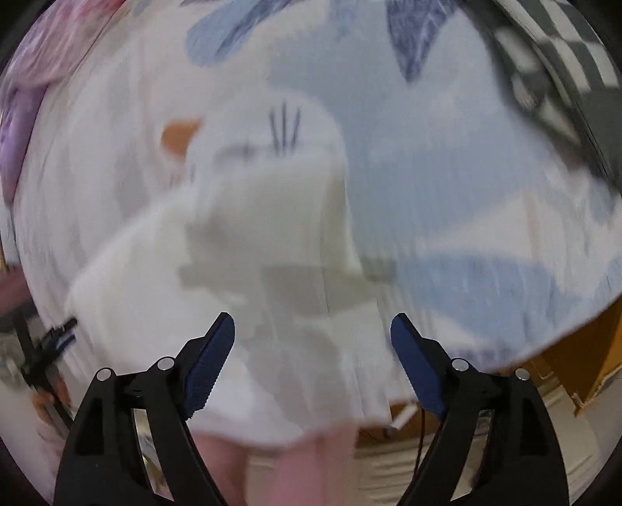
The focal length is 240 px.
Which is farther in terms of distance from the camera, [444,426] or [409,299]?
[409,299]

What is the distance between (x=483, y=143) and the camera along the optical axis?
135mm

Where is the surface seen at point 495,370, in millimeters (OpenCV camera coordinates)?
(210, 133, 189)

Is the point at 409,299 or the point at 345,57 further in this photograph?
the point at 409,299

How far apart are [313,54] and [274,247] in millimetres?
165

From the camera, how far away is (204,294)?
207 millimetres

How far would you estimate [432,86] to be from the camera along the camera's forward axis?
0.131 meters

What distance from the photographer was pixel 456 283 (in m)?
0.173

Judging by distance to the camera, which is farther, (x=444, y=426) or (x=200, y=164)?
(x=200, y=164)

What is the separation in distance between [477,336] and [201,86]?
13.69 inches

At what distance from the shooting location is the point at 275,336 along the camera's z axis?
21.5 centimetres

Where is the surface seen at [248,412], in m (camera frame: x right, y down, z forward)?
(-0.072, 0.182, 0.225)

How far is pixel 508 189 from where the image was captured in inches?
5.50

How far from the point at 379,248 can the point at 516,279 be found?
0.451 feet

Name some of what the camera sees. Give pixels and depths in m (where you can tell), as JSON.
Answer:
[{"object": "bedspread", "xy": [446, 175], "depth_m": 0.152}, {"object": "black-and-white checked cloth", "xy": [551, 65]}]

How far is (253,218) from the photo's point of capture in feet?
0.631

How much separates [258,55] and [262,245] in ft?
0.551

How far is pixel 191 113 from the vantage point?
0.564ft
